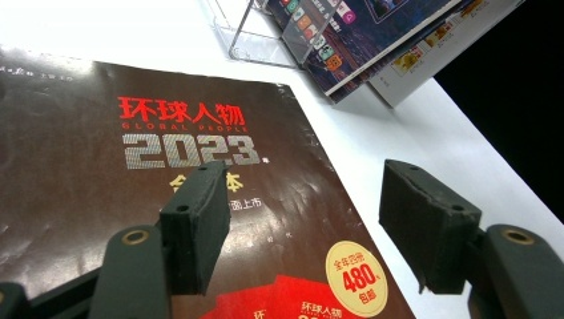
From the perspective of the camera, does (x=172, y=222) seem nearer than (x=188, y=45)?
Yes

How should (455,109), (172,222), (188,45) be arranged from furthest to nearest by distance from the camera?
(455,109)
(188,45)
(172,222)

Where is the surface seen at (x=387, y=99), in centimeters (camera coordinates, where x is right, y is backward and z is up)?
(12.7, -34.5, 7.3)

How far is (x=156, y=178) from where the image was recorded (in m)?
0.145

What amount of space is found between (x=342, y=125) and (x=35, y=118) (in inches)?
8.65

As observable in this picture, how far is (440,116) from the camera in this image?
0.421 metres

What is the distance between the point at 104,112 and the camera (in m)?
0.152

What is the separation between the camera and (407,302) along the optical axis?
18.0 centimetres

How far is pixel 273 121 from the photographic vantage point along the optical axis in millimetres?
219

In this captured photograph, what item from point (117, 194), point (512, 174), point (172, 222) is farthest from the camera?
point (512, 174)

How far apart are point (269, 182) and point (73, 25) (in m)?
0.159

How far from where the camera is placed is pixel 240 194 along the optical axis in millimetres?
165

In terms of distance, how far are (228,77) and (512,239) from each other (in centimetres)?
20.7

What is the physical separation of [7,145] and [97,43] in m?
0.093

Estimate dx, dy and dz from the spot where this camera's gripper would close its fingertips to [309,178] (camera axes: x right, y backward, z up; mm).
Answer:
(10, -89, -6)

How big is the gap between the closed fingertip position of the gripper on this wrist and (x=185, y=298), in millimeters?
72

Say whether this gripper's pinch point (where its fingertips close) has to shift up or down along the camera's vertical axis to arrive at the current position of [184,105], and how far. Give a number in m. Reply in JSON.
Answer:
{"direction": "up", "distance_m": 0.042}

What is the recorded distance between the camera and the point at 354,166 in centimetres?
24.0

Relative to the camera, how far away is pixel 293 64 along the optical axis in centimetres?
29.2

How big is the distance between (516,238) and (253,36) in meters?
0.275

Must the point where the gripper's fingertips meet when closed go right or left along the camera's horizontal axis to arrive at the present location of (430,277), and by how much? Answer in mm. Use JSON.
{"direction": "right", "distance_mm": 29}

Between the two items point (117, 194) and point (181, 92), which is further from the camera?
point (181, 92)

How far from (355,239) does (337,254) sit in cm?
2.2

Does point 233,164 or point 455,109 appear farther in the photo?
point 455,109

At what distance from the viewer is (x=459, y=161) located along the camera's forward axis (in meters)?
0.357

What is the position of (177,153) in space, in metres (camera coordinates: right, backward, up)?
(-0.058, -0.160, 0.003)

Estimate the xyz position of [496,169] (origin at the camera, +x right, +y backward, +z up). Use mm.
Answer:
(306, -407, -14)
